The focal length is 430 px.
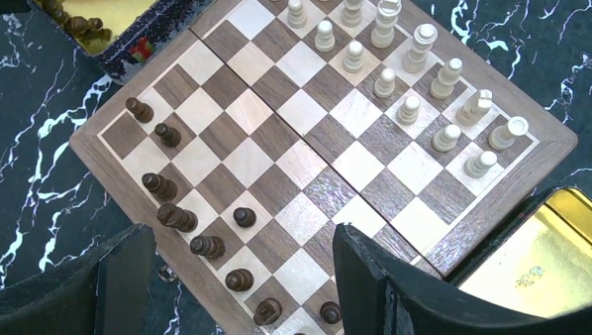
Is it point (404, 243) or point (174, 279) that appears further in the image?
point (174, 279)

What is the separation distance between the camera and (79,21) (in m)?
0.382

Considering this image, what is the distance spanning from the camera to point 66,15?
39.6 cm

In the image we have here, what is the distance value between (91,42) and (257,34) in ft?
0.525

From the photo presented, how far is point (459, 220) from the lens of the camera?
316 mm

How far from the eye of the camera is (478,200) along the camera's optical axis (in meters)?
0.319

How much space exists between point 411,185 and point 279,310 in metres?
0.132

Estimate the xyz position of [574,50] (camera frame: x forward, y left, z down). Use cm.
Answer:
(36.7, -22.5, -9.5)

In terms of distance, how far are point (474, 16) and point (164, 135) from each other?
278 millimetres

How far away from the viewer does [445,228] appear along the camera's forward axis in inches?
12.42

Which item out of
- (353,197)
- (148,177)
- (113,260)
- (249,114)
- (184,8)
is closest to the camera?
(113,260)

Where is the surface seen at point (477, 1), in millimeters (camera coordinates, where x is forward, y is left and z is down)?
(383, -154, -141)

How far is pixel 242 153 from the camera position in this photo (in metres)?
0.339

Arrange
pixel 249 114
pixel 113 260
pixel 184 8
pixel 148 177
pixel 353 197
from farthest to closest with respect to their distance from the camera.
pixel 184 8, pixel 249 114, pixel 353 197, pixel 148 177, pixel 113 260

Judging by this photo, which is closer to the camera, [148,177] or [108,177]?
[148,177]

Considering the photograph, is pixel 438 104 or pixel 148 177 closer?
pixel 148 177

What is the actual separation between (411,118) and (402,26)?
82mm

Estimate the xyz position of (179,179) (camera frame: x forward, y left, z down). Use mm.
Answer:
(338, 94, 10)

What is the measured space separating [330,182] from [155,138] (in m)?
0.147

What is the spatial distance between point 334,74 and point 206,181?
5.22 inches

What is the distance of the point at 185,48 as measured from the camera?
364 millimetres

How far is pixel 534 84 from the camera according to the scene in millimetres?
362

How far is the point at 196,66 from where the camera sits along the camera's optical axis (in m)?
0.359
